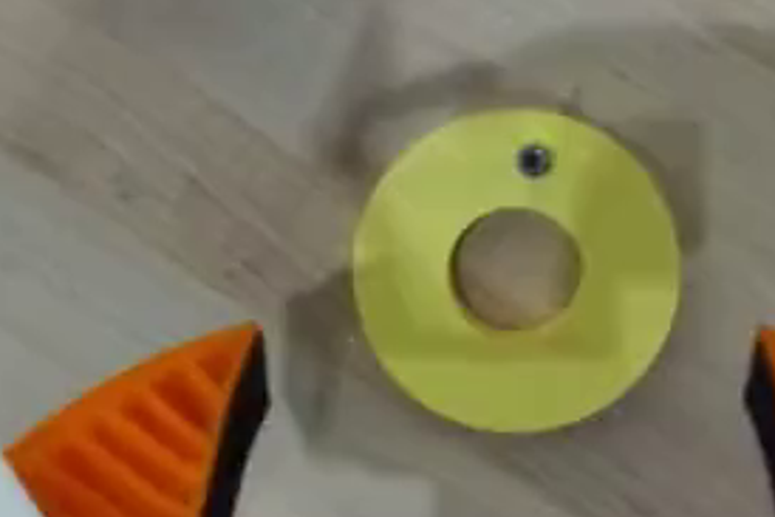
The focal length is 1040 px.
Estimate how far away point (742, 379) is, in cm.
29.9
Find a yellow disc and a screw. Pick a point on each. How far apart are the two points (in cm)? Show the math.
Yellow disc: pixel (516, 269), depth ~ 29.6 cm
Screw: pixel (538, 159), depth ~ 27.6 cm
Gap in the image plane ~ 2.9 cm
Depth gap = 29.6 - 27.6 = 2.0 cm
Straight-line distance = sqrt(gap in the image plane**2 + depth gap**2) = sqrt(2.9**2 + 2.0**2) = 3.5 cm
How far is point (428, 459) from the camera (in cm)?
31.0
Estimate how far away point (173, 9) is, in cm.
29.1
